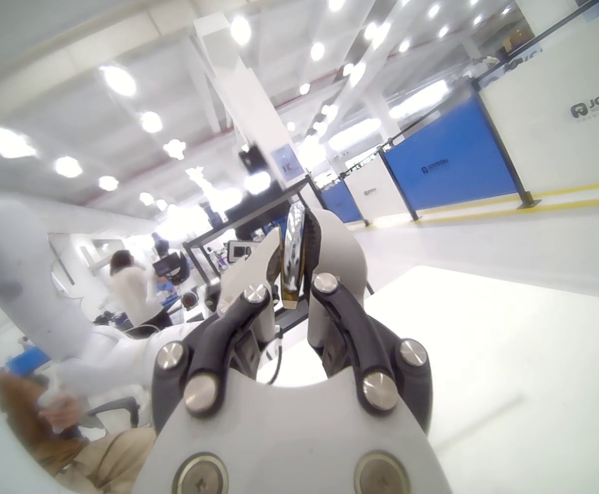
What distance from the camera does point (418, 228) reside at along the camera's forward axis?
2.970 m

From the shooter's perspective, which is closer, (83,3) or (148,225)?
(83,3)

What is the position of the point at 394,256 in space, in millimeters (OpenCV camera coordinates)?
(1056, 104, 2644)

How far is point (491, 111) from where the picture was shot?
1723 mm

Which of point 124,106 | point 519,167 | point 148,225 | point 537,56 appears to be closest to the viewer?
point 537,56

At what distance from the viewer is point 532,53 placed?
1.295 meters

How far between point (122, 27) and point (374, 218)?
4535mm

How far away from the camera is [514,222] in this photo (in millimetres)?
1773

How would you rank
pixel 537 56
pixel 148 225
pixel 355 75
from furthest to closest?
pixel 148 225 → pixel 355 75 → pixel 537 56

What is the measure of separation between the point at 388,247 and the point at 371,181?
44.77 inches

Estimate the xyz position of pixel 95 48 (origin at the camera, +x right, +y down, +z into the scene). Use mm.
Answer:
(-2669, -2573, 2650)

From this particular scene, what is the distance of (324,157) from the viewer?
6.169 meters

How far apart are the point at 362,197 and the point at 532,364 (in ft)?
12.741

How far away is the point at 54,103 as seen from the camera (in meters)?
2.989

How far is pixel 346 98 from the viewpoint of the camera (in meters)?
5.631

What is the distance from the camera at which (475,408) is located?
0.975 feet

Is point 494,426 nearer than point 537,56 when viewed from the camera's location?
Yes

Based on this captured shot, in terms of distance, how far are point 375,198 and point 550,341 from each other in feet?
11.762

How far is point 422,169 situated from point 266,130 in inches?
87.56

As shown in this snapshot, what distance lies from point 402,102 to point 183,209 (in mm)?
6758

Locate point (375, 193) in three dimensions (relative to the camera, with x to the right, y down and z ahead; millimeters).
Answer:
(1176, -832, 3616)

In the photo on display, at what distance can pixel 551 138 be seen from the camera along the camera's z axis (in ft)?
4.874

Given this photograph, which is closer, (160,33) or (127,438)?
(127,438)
